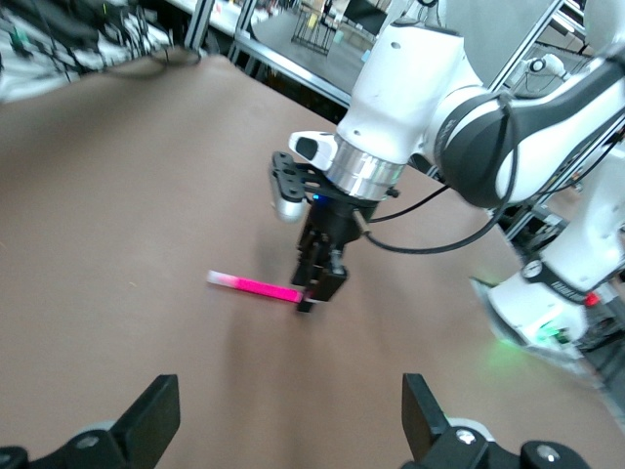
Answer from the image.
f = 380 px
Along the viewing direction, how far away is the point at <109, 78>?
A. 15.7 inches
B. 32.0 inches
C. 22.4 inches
B. 32.0 inches

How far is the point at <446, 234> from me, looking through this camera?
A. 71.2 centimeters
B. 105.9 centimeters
B. 105.9 centimeters

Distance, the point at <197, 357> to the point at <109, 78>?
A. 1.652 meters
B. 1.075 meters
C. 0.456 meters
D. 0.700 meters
D. 0.700 meters

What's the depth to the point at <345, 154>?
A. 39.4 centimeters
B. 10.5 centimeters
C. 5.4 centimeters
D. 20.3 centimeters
A. 39.4 centimeters

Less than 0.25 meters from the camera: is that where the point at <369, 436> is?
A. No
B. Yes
A. No

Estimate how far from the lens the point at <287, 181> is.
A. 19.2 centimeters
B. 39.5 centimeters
B. 39.5 centimeters

